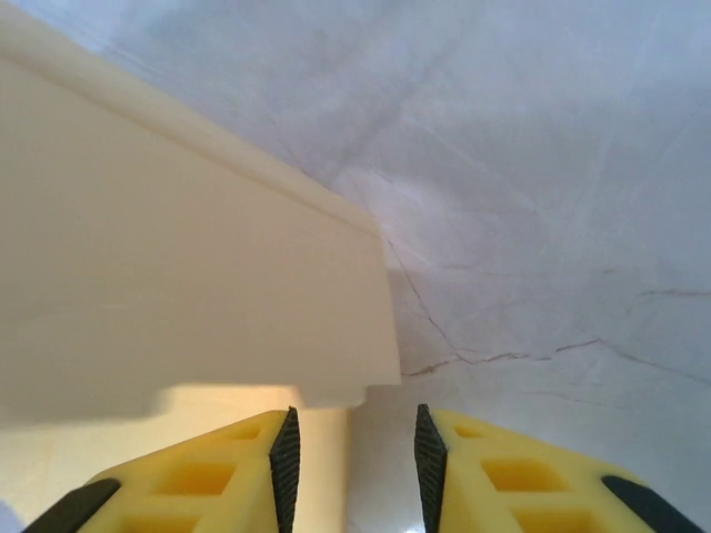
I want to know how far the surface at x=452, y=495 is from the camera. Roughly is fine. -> 63 millimetres.
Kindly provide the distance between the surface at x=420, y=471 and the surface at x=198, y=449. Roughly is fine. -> 45 millimetres.
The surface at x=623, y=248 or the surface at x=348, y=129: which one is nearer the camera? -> The surface at x=623, y=248.
